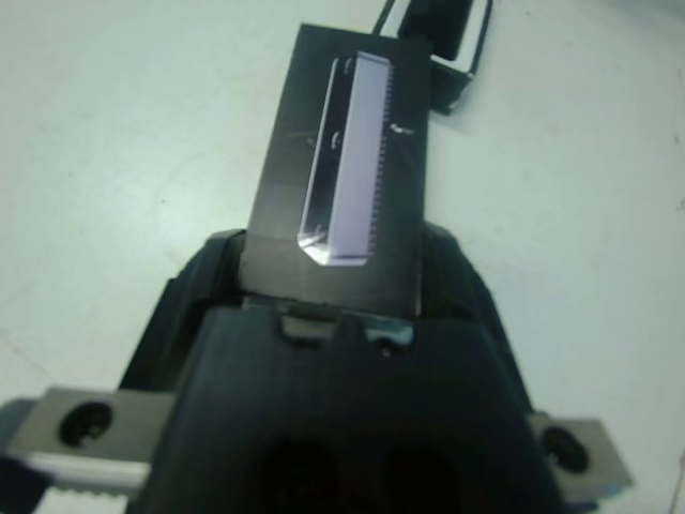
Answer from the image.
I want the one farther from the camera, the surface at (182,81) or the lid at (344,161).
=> The surface at (182,81), it's more distant.
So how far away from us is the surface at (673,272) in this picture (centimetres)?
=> The camera is 14.4 centimetres from the surface at (673,272).
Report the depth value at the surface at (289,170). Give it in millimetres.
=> 103 millimetres, roughly.
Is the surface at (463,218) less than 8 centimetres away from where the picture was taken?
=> No.
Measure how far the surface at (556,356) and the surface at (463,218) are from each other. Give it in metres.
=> Somewhere around 0.064 metres.
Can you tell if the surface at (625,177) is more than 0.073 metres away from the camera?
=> Yes.
